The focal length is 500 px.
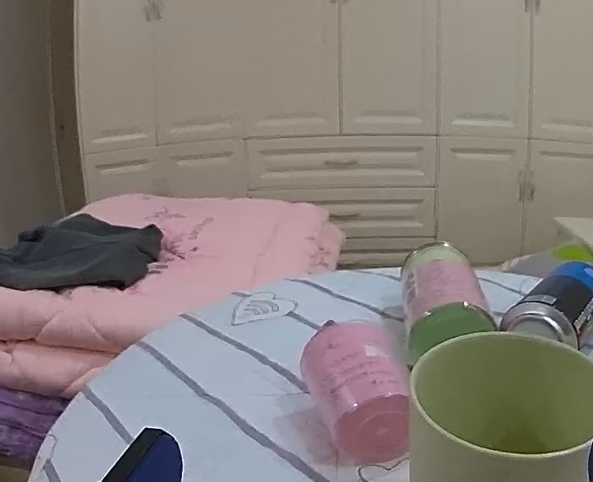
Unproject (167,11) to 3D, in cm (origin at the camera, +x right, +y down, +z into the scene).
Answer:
(-58.1, -98.1, 192.8)

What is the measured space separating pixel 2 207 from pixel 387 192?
2.549 metres

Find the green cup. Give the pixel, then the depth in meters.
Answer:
[501, 460], 0.127 meters

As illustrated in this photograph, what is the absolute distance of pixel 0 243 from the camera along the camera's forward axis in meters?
2.910

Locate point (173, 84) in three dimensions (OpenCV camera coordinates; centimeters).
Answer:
(-54.1, -66.8, 201.9)

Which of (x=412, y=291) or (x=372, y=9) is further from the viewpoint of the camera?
(x=372, y=9)

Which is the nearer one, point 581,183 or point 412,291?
point 412,291

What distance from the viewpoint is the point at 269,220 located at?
144.9 centimetres

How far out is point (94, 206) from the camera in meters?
1.618

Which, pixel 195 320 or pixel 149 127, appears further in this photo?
pixel 149 127

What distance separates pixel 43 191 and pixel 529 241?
3.256 meters

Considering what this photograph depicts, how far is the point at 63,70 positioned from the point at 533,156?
3280 millimetres

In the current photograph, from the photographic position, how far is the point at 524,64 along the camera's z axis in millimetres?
1819

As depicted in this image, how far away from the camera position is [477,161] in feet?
6.445

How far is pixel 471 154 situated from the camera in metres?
1.959

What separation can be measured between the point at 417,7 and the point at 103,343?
1691 mm

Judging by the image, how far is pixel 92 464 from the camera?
0.269 meters

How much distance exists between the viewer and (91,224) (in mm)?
1260
